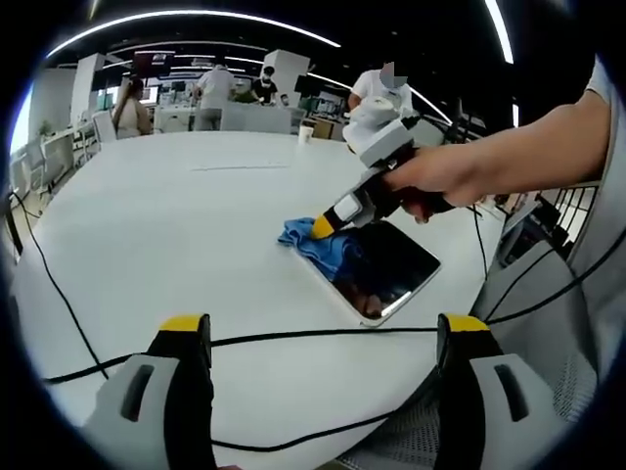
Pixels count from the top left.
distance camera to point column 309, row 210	41.0 centimeters.
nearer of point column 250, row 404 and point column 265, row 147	Point column 250, row 404.
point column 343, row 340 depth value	19.4 centimeters.
